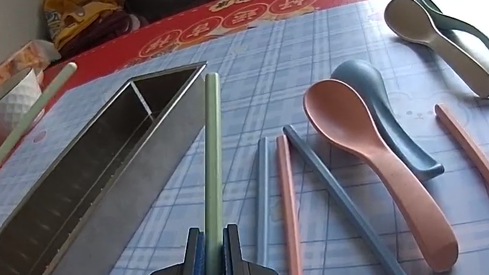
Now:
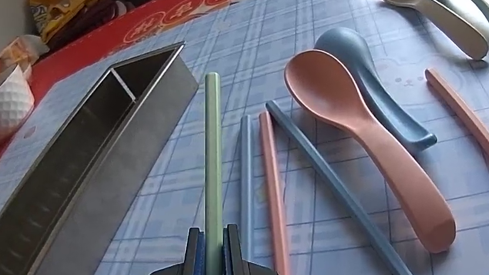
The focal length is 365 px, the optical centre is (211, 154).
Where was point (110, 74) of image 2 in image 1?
[129, 87]
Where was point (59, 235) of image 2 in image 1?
[76, 238]
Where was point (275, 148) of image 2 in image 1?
[292, 170]
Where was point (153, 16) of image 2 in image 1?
[169, 33]
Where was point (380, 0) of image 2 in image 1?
[395, 36]
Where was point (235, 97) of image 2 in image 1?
[252, 119]
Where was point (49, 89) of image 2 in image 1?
[61, 96]
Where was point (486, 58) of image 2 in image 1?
out of view
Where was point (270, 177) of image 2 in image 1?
[286, 197]
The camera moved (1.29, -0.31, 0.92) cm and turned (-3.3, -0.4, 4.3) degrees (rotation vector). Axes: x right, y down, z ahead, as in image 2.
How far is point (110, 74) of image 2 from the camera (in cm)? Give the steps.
In image 1: (129, 87)
Lens distortion: too large to triangulate
Estimated depth ~ 32.7 cm
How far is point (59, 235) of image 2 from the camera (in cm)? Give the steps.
In image 1: (76, 238)
Lens distortion: too large to triangulate
Estimated depth ~ 18.3 cm
